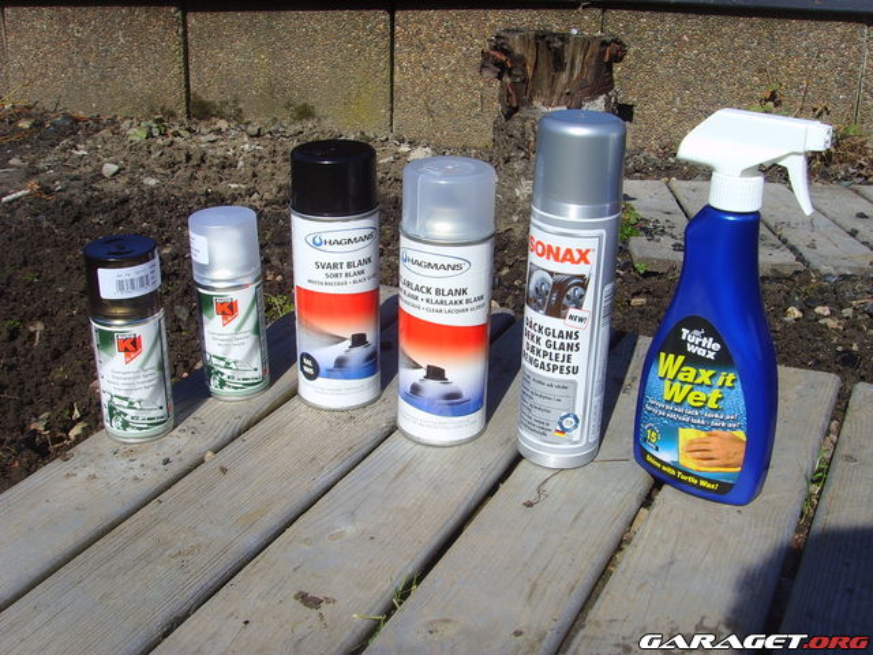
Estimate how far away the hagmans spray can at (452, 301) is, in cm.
72.6
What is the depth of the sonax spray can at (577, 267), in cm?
69.1
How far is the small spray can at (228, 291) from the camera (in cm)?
78.9
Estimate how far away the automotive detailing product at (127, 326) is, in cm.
72.8
